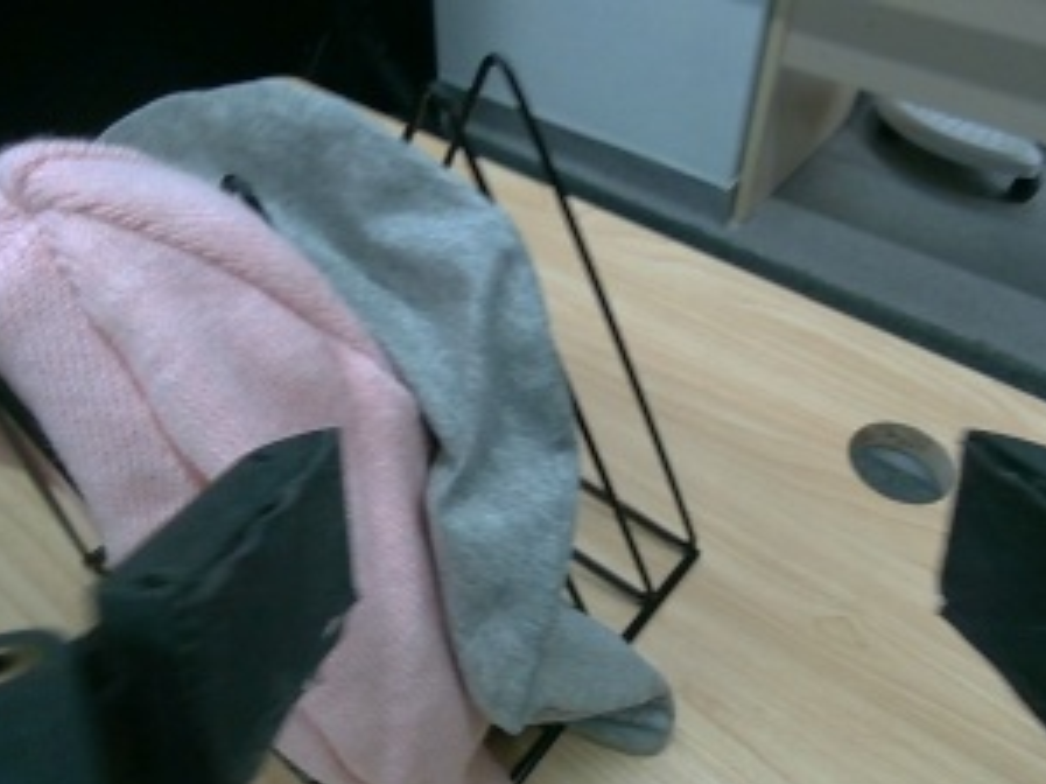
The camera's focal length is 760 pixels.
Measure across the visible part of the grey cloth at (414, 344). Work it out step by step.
Real size ≈ 22.9 cm
Endpoints: (243, 85), (670, 730)
Apparent size = √((670 - 243)² + (730 - 85)²) = 774 px
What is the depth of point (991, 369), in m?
1.262
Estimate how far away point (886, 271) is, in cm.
143.9
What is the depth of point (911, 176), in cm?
167.7
